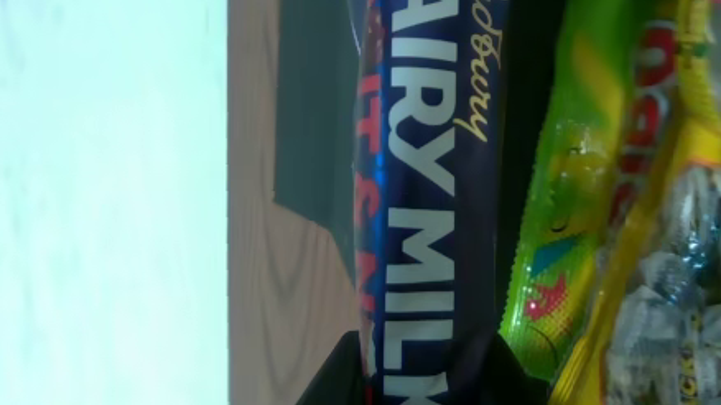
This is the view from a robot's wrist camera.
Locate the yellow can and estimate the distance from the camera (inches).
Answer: I can't find the yellow can in this picture.
How far is the dark blue Dairy Milk bar near <428, 157> from where the picture was taken? In inches, please. A rough figure will do.
Answer: Its depth is about 3 inches.
How far from the camera would you say the surface at <145, 183> is? In inches, please. A rough figure will do.
Answer: Close to 18 inches.
